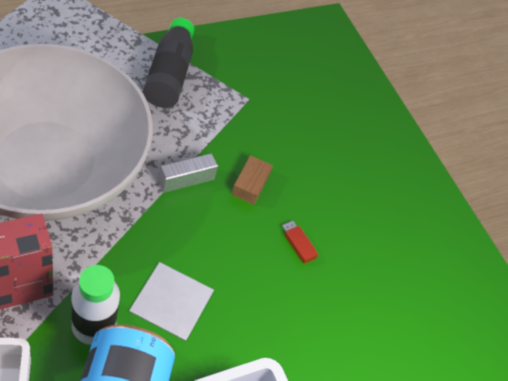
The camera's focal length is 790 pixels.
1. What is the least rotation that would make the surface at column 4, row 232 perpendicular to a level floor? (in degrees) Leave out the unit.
90
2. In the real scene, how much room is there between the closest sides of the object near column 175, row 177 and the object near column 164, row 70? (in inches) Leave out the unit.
3.4
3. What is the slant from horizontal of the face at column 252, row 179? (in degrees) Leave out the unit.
0
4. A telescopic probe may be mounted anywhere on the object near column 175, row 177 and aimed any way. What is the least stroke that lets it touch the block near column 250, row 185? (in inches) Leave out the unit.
1.0
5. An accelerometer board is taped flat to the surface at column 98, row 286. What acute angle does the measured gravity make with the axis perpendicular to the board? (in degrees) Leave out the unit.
0
